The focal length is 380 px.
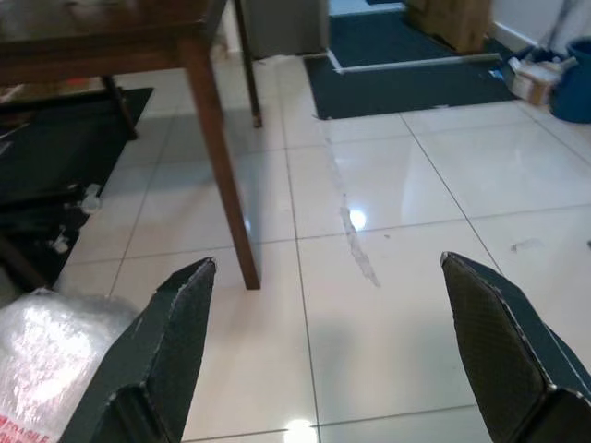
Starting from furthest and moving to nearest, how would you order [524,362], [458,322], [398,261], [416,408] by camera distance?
1. [398,261]
2. [416,408]
3. [458,322]
4. [524,362]

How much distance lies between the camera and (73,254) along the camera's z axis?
115.2cm

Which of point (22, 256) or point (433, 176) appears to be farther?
point (433, 176)

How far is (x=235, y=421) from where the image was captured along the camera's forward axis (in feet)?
2.55

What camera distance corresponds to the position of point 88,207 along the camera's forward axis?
1.26m

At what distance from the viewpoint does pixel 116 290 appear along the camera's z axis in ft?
3.41

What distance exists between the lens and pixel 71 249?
1165mm

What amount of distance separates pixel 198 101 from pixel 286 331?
0.56 metres

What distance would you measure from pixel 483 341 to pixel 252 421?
2.624 feet

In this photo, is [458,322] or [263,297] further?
[263,297]

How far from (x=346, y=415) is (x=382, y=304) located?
0.28 meters

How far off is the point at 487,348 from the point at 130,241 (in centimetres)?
123.2

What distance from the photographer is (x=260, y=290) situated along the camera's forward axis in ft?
3.29

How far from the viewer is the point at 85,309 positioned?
749 mm

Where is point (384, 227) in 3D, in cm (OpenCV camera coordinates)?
(25.9, 2.1, 113.2)

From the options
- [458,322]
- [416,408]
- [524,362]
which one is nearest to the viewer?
[524,362]

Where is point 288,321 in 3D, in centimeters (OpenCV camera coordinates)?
(-2.2, 24.8, 92.8)

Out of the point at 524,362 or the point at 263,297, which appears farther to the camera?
the point at 263,297

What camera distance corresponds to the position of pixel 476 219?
3.690ft

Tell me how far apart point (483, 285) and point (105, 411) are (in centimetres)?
8.0

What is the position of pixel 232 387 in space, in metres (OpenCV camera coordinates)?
(-0.143, 0.364, 0.826)

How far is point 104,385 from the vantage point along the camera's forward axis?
68mm

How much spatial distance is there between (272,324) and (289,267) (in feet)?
0.59
